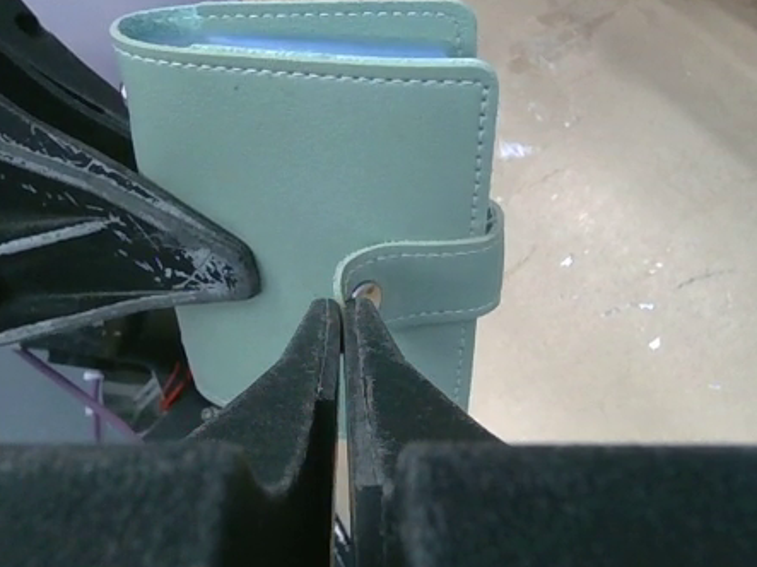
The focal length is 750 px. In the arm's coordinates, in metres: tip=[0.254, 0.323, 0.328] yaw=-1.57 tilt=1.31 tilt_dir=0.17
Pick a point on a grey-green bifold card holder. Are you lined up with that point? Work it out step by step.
Grey-green bifold card holder: pixel (313, 105)
Going straight down, the gripper lands at: (671, 440)
Offset right in the picture ~ 0.007 m, after correcting for the viewing angle (in raw pixels, the point is left of the landing spot)
Offset up in the picture ~ 0.035 m
Picture right, in the arm's axes = (cos(yaw), sin(yaw)) = (cos(-1.57), sin(-1.57)) = (0.001, -1.000)
Picture up, in the arm's axes = (-sin(yaw), cos(yaw)) = (1.000, 0.001)
Move = offset right * picture right + offset up * picture up = 0.007 * (0.001, -1.000) + 0.035 * (1.000, 0.001) = (0.035, -0.007) m
New position = tip + move = (0.254, 0.323) + (0.035, -0.007) = (0.289, 0.316) m
Length of the move = sqrt(0.035**2 + (-0.007)**2) = 0.036 m
Lined up (within 0.02 m)? 0.036 >= 0.02, so no
